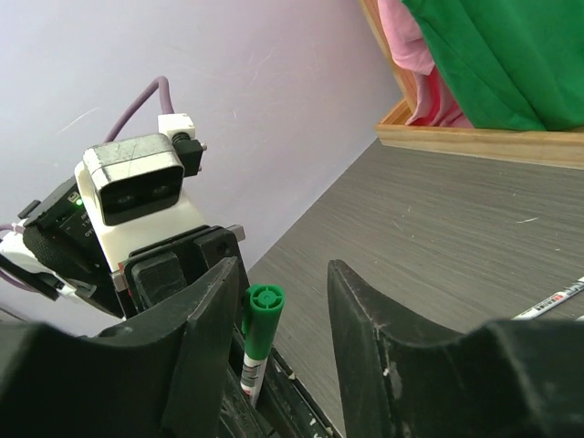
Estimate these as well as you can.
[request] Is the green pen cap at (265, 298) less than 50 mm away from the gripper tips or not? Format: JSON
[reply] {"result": true}
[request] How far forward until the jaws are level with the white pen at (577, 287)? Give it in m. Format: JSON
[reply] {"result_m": 0.11}
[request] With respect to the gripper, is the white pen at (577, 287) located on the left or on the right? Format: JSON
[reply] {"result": "right"}
